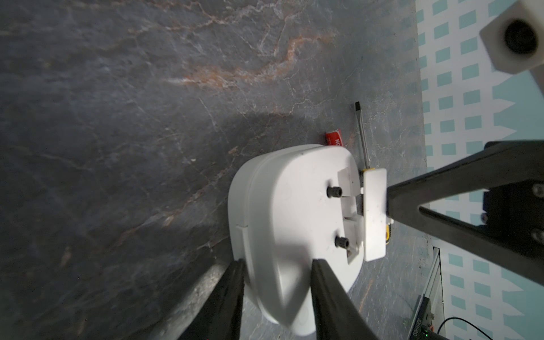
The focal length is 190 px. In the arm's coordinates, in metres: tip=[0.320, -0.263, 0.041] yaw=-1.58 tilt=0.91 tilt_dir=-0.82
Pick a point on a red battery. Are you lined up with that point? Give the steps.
Red battery: pixel (333, 136)
Where the gripper would land if lowered straight down: (274, 272)
Error right in the image: about 0.087 m
Error up in the image: about 0.083 m
Image right, in the arm's axes = (cos(yaw), sin(yaw)) = (cos(-1.58), sin(-1.58)) = (-0.009, -1.000)
Image up, in the arm's axes = (-sin(yaw), cos(yaw)) = (1.000, -0.009)
Move = error right * image right + error up * image up = 0.087 * (-0.009, -1.000) + 0.083 * (1.000, -0.009) = (0.082, -0.088) m
Goal = tip + move = (0.320, -0.263) + (0.082, -0.088) = (0.402, -0.351) m
Length of the move = sqrt(0.082^2 + (-0.088)^2) = 0.120 m
Lined up (within 0.02 m)? 0.120 >= 0.02, so no
